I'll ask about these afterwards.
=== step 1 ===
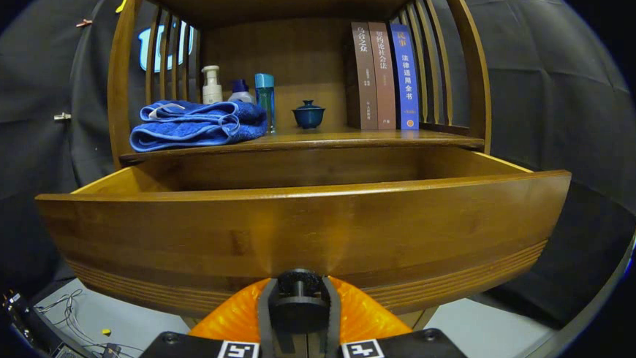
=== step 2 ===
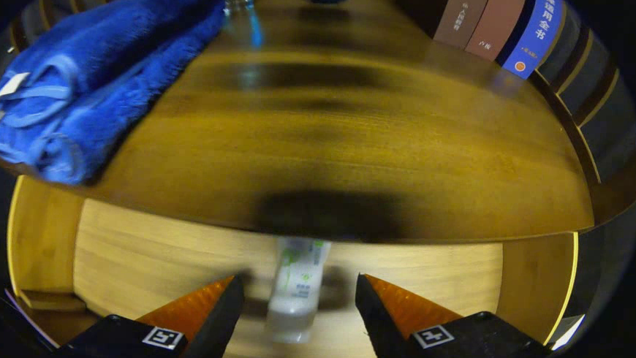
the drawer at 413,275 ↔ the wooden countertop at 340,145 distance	107 mm.
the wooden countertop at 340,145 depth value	94 mm.
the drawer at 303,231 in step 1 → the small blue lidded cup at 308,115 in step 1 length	396 mm.
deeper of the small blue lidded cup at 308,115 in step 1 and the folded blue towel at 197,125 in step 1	The small blue lidded cup.
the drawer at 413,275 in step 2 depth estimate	132 mm.
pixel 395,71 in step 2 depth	123 mm.
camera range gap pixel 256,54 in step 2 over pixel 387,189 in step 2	37 mm.
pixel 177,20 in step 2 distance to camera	90 mm.
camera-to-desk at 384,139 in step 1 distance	268 mm.
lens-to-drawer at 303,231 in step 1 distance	127 mm.
